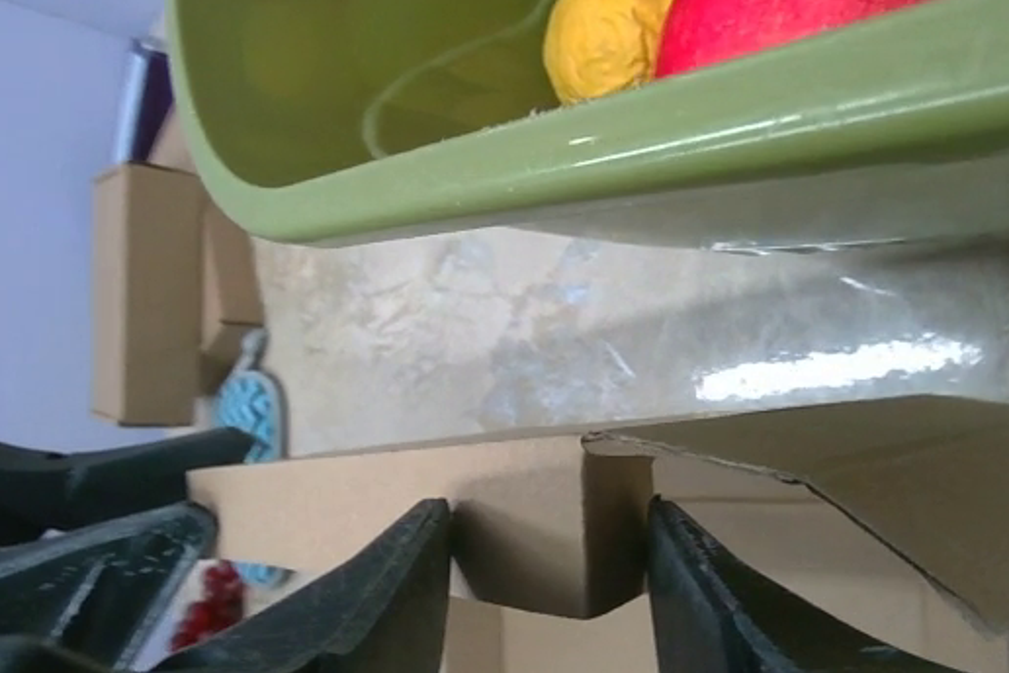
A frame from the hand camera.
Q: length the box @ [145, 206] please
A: Approximately 18 centimetres.
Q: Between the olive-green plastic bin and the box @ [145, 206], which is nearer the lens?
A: Going with the olive-green plastic bin.
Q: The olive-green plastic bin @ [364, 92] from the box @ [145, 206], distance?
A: I get 41 centimetres.
